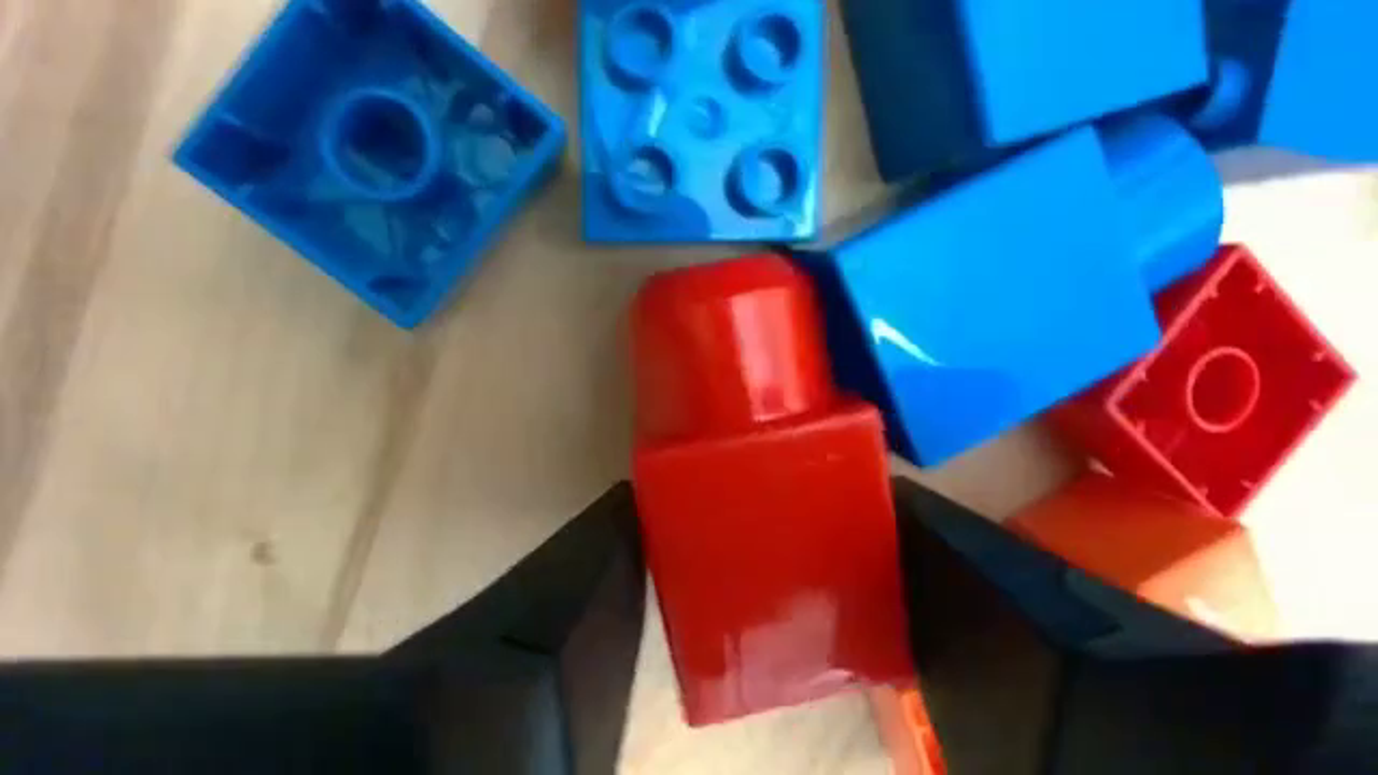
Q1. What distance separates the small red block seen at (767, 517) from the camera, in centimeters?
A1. Depth: 8.5 cm.

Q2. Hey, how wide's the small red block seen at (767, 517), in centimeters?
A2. Around 3.1 cm, I'd say.

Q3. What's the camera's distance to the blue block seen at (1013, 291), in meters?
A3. It's about 0.092 m away.

